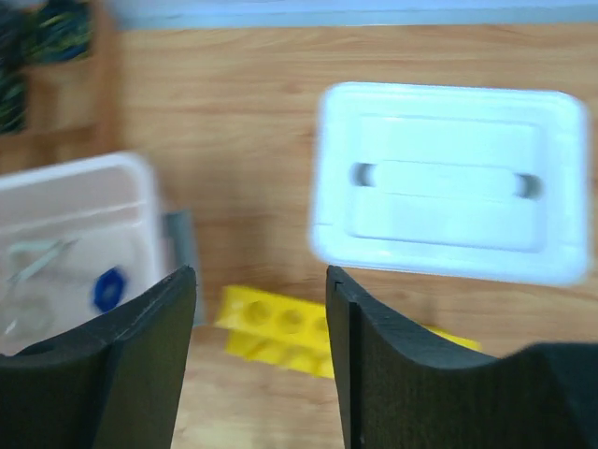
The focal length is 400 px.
camera proximity the white lid @ column 449, row 182 vs the rack @ column 277, row 327 = rack
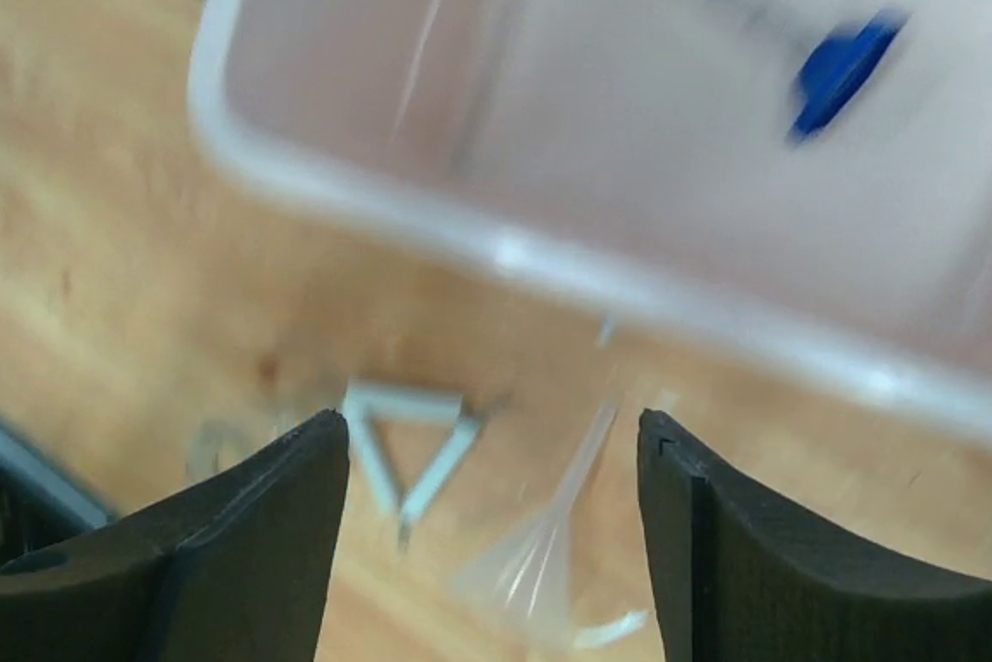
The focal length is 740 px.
camera proximity the blue-tipped rod @ column 841, row 68 vs the pink bin @ column 522, row 252 = pink bin
